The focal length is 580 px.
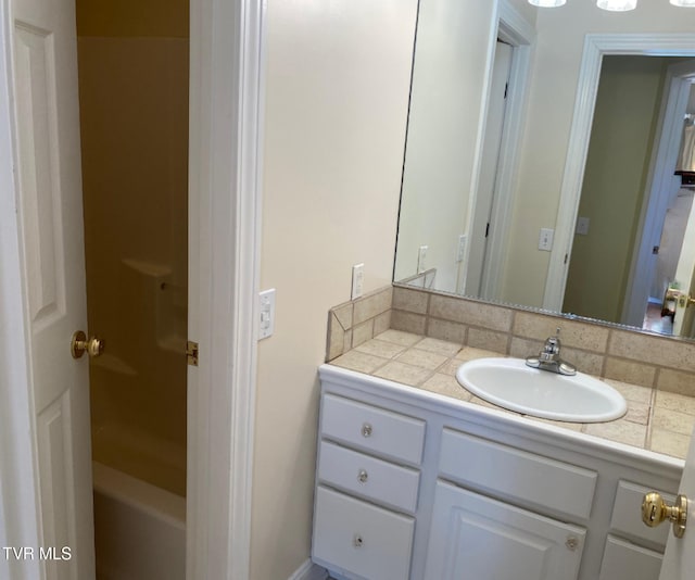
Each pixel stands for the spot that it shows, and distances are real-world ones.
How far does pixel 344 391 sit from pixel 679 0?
1491 mm

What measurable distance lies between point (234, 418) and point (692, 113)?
1564mm

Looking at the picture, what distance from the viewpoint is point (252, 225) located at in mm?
1289

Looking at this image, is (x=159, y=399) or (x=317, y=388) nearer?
(x=317, y=388)

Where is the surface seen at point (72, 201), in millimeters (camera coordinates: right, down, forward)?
(-594, -191, 1248)

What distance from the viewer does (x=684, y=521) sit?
95 cm

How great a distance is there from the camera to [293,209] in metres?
1.46

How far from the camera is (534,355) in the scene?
6.21ft

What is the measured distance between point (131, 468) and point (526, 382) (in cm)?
161

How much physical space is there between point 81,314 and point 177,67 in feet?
3.70

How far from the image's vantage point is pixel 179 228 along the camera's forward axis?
2.22 metres

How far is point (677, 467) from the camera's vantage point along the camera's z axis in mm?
1315

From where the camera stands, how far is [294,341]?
158 cm

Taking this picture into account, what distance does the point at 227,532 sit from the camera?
1.45 meters

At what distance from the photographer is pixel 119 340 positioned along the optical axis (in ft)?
8.04

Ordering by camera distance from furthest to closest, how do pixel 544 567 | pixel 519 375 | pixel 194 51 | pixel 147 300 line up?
pixel 147 300, pixel 519 375, pixel 544 567, pixel 194 51

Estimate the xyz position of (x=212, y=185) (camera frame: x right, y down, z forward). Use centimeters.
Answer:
(-29, -23, 125)

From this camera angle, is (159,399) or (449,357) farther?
(159,399)

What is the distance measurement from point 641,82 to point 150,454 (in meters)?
2.30

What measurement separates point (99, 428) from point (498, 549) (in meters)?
1.80

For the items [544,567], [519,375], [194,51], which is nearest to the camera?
[194,51]

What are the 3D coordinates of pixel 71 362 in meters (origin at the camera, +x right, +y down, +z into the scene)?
(-0.63, 0.16, 1.31)
